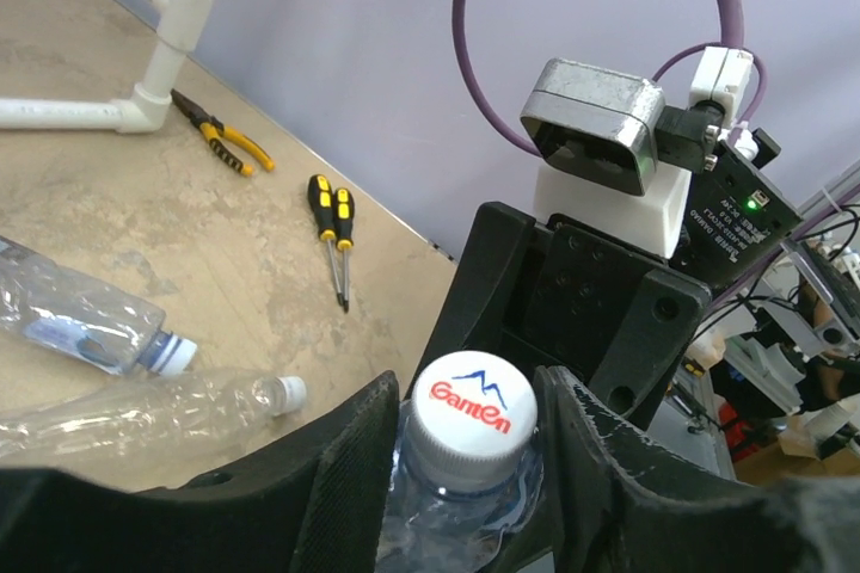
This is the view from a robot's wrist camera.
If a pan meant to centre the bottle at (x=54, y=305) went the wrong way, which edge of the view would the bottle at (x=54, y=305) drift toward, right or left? left
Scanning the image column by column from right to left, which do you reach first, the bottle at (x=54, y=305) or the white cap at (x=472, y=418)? the white cap
